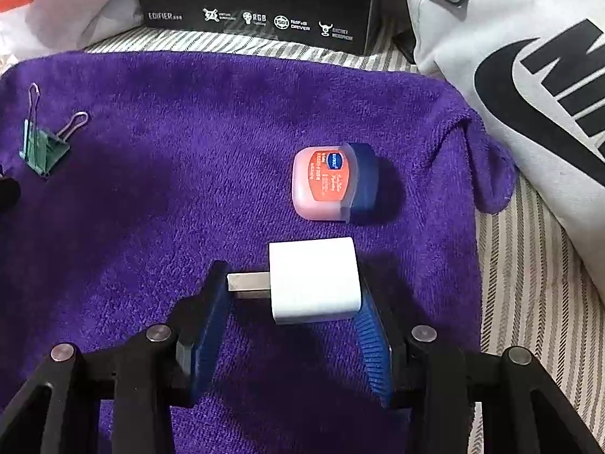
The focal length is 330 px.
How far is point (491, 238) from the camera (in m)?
0.139
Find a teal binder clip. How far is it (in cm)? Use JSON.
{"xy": [44, 149], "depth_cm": 15.6}
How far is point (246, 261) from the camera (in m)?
0.131
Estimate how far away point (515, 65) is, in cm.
12.3
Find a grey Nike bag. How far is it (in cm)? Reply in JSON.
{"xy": [510, 18], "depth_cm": 11.9}
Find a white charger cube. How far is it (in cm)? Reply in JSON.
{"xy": [313, 275], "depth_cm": 10.1}
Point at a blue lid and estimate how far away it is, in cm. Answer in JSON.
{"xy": [364, 200], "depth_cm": 12.8}
